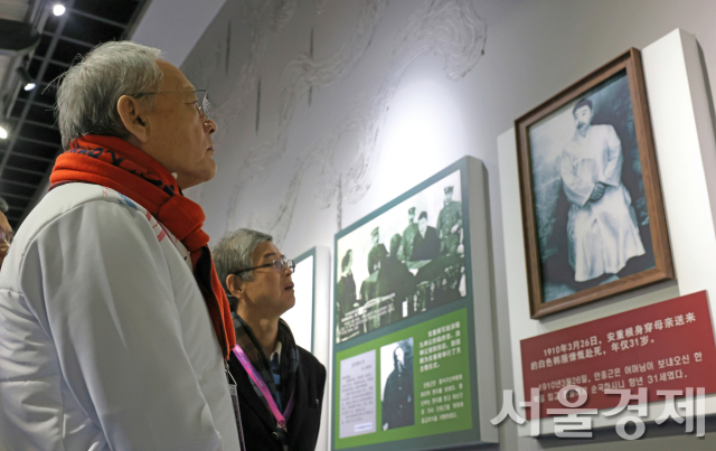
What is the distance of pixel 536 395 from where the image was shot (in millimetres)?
2270

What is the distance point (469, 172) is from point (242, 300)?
125 centimetres

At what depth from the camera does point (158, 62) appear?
1.57 m

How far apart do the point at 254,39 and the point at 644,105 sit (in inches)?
170

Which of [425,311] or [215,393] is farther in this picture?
[425,311]

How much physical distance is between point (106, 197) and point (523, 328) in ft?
5.47

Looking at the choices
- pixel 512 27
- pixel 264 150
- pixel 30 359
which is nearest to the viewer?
pixel 30 359

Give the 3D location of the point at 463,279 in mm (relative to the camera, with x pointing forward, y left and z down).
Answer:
(2713, -436, 221)

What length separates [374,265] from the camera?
132 inches

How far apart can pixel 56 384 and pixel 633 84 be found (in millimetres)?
1915

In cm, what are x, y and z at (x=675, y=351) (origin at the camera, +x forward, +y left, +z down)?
(186, -90, 36)

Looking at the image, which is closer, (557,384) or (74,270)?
(74,270)

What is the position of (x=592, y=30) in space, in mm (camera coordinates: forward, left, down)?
(2453, -874, -726)

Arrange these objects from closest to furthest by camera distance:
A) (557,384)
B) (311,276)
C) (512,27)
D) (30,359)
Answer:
(30,359), (557,384), (512,27), (311,276)

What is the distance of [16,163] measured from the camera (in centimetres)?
917

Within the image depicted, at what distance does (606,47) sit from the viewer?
93.6 inches

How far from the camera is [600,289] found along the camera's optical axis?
2.14 m

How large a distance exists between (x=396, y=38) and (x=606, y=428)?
8.11ft

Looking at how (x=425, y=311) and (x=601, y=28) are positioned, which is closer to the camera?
(x=601, y=28)

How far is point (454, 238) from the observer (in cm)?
281

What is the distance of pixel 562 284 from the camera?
90.0 inches

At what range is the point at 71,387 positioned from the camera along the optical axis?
3.51 feet

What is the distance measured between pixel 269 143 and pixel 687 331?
3.70m
